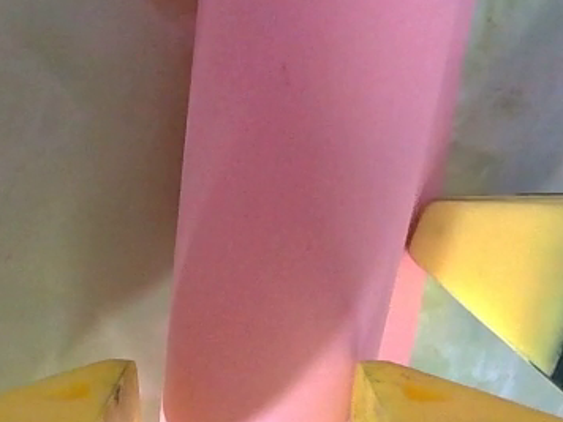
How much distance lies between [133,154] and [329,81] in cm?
3.1

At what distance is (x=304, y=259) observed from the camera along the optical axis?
97 millimetres

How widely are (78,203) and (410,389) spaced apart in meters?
0.052

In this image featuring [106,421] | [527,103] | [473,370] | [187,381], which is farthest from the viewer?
[473,370]

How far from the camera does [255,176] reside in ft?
0.295

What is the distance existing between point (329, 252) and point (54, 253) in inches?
1.65

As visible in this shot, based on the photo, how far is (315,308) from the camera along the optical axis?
0.333 feet

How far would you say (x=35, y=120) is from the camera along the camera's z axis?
8.0 cm

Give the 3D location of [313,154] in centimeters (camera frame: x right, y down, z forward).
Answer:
(0.5, -0.8, 9.2)

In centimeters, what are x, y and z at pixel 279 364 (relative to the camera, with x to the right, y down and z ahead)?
(-0.1, 2.4, 10.1)

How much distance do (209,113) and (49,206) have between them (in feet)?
0.086

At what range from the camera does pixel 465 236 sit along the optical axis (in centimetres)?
14.3

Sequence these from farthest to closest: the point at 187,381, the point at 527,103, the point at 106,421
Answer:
the point at 527,103 → the point at 187,381 → the point at 106,421

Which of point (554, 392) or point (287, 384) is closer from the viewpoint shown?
point (287, 384)

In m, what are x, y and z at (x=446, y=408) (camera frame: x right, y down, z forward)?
(0.020, 0.023, 0.078)

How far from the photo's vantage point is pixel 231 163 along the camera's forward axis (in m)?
0.089

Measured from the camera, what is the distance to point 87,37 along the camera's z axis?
0.267 feet

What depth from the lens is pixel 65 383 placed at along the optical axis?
8.2 centimetres

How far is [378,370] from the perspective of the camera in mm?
88

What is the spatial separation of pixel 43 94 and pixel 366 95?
47 millimetres

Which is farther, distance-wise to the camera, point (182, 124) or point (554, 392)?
point (554, 392)

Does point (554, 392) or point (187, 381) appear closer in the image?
point (187, 381)
